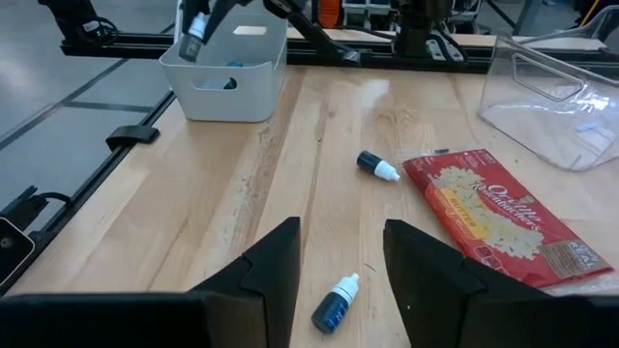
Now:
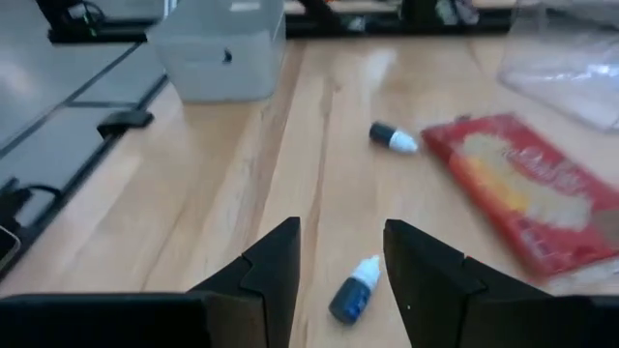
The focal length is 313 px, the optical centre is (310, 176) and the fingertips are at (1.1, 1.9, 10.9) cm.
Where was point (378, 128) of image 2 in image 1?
[365, 156]
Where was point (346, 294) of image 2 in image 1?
[327, 306]
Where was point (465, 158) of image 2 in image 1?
[440, 189]
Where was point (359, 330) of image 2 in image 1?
[336, 339]
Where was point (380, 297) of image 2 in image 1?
[356, 310]
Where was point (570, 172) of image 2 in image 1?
[529, 207]
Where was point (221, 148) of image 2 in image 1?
[221, 166]
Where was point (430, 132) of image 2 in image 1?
[412, 163]
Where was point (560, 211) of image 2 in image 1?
[517, 241]
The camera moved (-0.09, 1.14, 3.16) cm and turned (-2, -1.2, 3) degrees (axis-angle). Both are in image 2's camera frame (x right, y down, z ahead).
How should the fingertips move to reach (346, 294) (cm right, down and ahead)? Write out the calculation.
Same point in image 1: (327, 306)
Lens distortion: small
Without the rotation = (327, 306) rotated by (2, 1.2, -3) degrees = (340, 292)
Parallax in x = 340 - 346 = -6 px, too small to triangulate
Depth ≈ 19.3 cm
Right of the camera = (x - centre x) * depth / focal length = (346 - 310) * 19.3 / 313 = 2.2 cm
Down from the camera = (y - centre y) * depth / focal length = (294 - 176) * 19.3 / 313 = 7.3 cm
From the fingertips = (right, down, depth) - fingertips = (2.2, 7.3, 19.3) - (1.1, 1.9, 10.9) = (1.1, 5.4, 8.4) cm
Between the fingers? no
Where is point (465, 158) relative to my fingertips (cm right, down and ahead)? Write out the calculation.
Same point in image 1: (440, 189)
Lens distortion: small
Without the rotation = (440, 189) rotated by (2, 1.2, -3) degrees = (448, 171)
Parallax in x = 448 - 465 = -17 px
Pixels from centre = 448 - 310 = 138 px
Depth = (focal length * move right - pixels from centre * move ahead) / parallax = (313 * (-0.09) - 138 * 3.16) / (-17) = (-28.17 - 436.08) / (-17) = -464.25 / (-17) = 27.3 cm
Right of the camera = (x - centre x) * depth / focal length = (465 - 310) * 27.3 / 313 = 13.5 cm
Down from the camera = (y - centre y) * depth / focal length = (158 - 176) * 27.3 / 313 = -1.6 cm
From the fingertips = (right, down, depth) - fingertips = (13.5, -1.6, 27.3) - (1.1, 1.9, 10.9) = (12.4, -3.5, 16.4) cm
Between the fingers? no
